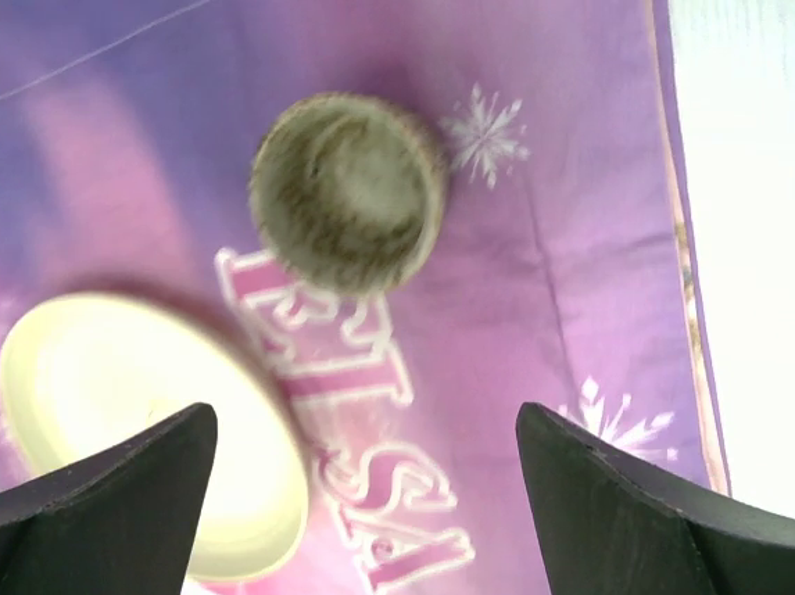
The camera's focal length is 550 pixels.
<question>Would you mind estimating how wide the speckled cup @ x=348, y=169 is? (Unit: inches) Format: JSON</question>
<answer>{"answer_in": 2.8}</answer>
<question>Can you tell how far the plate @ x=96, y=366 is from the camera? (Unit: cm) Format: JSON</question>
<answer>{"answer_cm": 31.5}</answer>
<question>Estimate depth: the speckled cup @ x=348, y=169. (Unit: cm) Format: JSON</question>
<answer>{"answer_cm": 22.1}</answer>
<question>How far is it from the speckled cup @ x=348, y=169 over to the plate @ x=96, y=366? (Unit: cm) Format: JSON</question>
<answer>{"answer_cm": 19.8}</answer>
